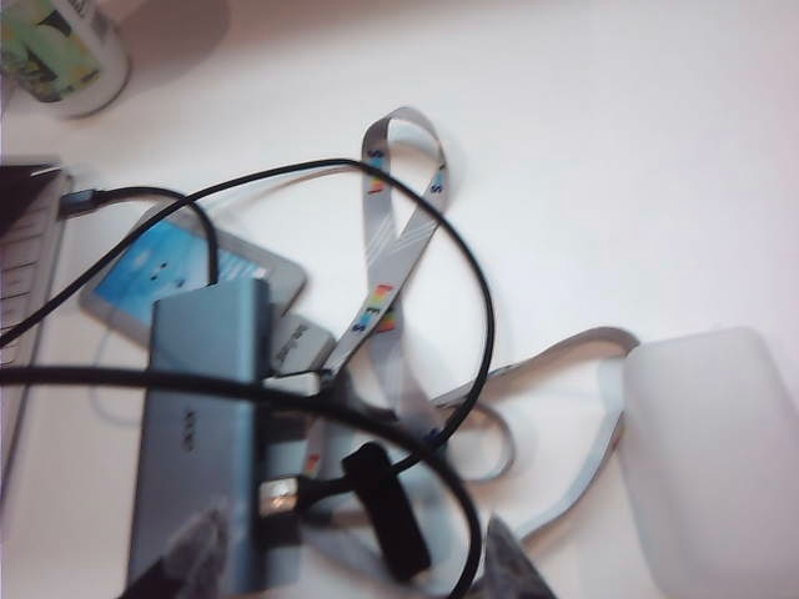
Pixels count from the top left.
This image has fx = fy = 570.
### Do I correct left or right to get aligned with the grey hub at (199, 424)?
Should be left.

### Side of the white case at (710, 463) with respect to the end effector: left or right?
The answer is right.

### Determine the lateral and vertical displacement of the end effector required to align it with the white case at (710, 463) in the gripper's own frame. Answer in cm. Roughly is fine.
The gripper should go 10 cm right and 5 cm down.

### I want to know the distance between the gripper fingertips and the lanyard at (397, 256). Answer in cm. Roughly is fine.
18 cm away.

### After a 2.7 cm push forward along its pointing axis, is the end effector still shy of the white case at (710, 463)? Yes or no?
yes

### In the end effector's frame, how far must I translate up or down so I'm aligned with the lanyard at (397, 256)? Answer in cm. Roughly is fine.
The TCP, moving up or down in the gripper's frame to center on the lanyard at (397, 256), needs to go 4 cm down.

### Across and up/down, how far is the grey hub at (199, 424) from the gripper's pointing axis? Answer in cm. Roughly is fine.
To center the grey hub at (199, 424) on the tool axis, the gripper moves 7 cm left and 8 cm down.

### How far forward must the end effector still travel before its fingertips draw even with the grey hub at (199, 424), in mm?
I'd say 101 mm.

